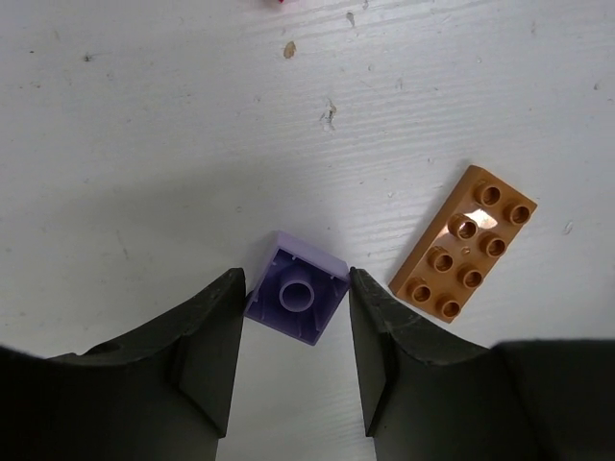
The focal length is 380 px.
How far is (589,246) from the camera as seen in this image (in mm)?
172

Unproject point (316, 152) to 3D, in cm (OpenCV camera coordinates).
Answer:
(0.2, -3.3, 14.7)

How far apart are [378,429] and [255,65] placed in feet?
0.401

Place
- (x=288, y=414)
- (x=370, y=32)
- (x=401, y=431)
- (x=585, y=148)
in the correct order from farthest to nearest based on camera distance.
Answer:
(x=288, y=414) > (x=585, y=148) > (x=370, y=32) > (x=401, y=431)

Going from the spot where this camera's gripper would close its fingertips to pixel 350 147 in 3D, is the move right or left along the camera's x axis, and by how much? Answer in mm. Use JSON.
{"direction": "right", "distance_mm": 21}

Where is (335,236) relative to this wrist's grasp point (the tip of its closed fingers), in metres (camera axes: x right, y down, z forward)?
(0.017, -0.016, 0.009)

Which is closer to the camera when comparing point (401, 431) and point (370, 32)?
point (401, 431)

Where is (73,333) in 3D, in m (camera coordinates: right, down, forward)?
(-0.102, 0.042, 0.161)

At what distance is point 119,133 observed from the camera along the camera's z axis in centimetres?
13.8

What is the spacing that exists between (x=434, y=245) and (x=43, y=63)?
0.159m

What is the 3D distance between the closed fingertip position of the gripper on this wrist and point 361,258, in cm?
3.2

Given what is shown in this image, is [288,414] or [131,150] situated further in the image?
[288,414]

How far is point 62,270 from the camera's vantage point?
152 millimetres

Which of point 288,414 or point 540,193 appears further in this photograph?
point 288,414

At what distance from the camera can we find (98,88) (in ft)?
0.434

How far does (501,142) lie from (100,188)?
0.160 m

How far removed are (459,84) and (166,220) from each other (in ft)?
0.414

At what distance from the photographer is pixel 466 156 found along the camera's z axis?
153 mm

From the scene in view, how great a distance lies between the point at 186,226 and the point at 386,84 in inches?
3.75

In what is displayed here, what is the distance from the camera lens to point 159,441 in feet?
0.229

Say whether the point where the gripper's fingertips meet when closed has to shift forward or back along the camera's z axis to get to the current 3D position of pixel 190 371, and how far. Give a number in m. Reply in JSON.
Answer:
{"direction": "back", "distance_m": 0.067}

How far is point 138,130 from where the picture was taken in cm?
13.8

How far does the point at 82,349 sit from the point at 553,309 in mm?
219

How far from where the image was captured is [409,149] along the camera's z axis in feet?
0.491

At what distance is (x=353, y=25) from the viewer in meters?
0.134

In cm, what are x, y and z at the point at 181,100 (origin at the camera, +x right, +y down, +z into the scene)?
(-4.7, -4.9, 13.6)

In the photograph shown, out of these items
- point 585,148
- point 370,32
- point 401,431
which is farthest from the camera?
point 585,148
